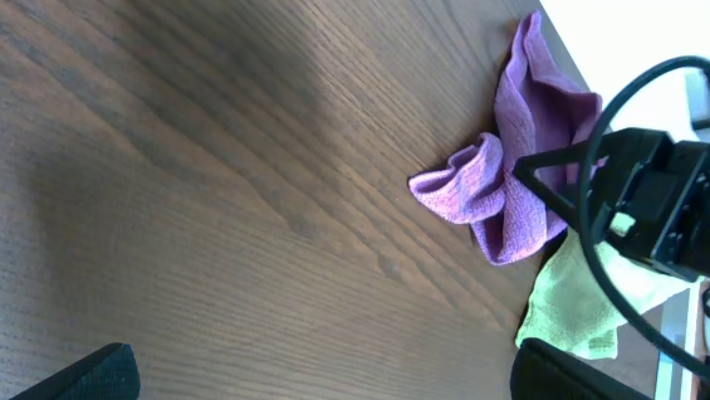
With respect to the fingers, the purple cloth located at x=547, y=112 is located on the right.
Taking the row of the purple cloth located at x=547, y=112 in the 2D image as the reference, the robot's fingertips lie below it.
